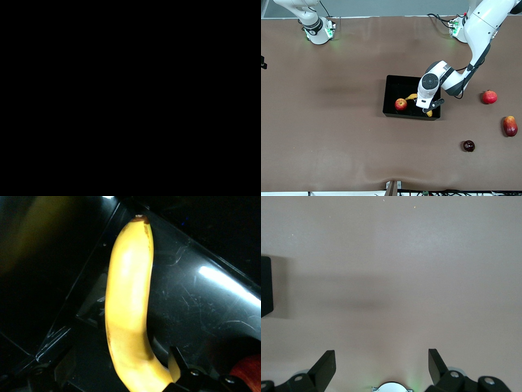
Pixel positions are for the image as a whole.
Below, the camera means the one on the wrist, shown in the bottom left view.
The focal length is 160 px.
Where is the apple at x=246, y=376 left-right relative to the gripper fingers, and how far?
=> 4.4 inches to the right
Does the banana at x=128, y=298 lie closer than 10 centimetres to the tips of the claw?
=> yes
